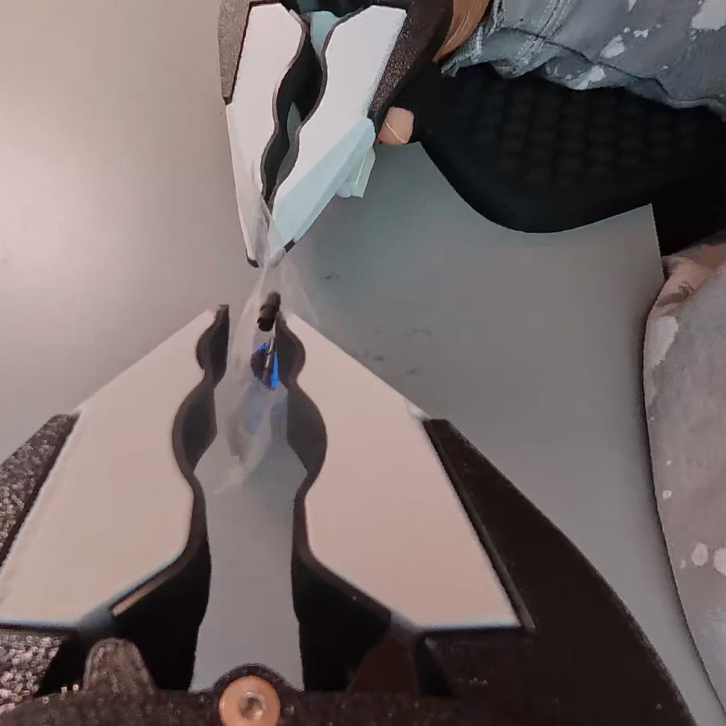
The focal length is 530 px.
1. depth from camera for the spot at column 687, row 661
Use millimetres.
235 millimetres
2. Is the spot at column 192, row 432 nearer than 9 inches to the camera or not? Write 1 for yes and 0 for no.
1
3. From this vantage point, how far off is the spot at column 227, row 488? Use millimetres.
218 millimetres
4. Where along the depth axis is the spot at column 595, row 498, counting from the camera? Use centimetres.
25.7 centimetres
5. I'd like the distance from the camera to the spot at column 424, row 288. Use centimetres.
28.7 centimetres
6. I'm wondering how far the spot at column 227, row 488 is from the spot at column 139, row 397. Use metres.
0.134 metres
